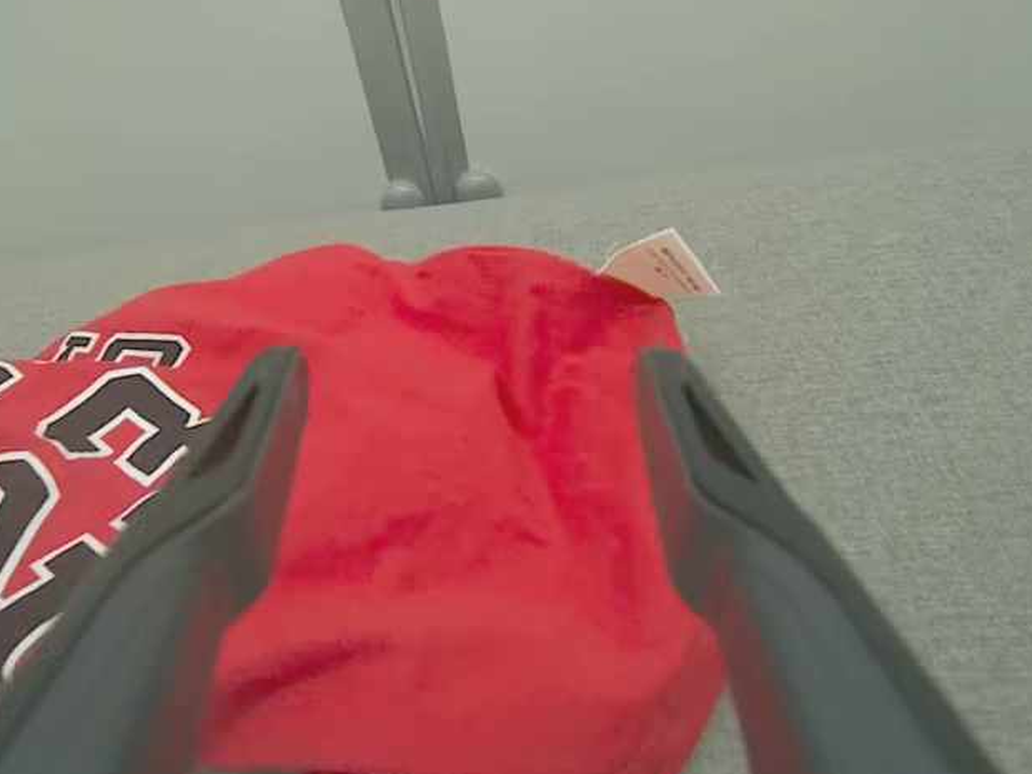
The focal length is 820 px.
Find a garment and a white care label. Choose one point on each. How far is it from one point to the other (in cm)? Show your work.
Garment: at (466, 658), depth: about 17.1 cm
White care label: at (659, 267), depth: about 24.5 cm
Gap in the image plane: about 10.4 cm
Depth gap = 24.5 - 17.1 = 7.4 cm
Total distance = sqrt(gap in the image plane^2 + depth gap^2) = sqrt(10.4^2 + 7.4^2) = 12.8 cm
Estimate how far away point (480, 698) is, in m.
0.165
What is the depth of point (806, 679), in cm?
6.7
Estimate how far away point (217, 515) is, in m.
0.080
